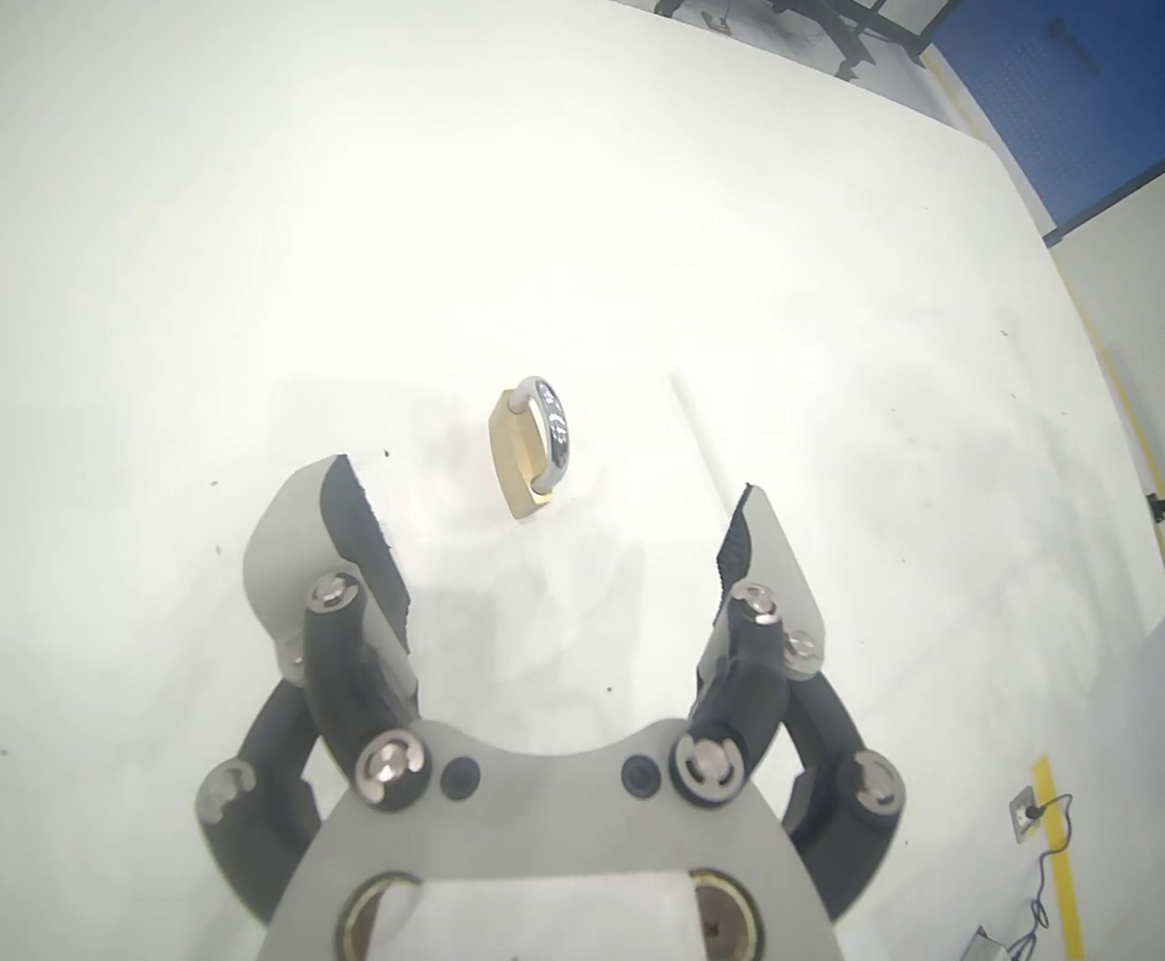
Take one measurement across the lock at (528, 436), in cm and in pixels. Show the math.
True size ≈ 4.6 cm
Edge pixels: (518, 385), (543, 505)
Apparent size = √((543 - 518)² + (505 - 385)²) = 123 px
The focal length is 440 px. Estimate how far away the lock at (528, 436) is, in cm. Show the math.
Distance from the camera = focal length · true size / apparent size = 440 · 4.6 / 123 = 16.5 cm
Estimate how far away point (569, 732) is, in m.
0.169
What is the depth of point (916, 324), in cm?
32.0
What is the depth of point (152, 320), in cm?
15.9
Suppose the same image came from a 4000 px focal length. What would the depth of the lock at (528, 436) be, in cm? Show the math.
Distance from the camera = focal length · true size / apparent size = 4000 · 4.6 / 123 = 149.6 cm
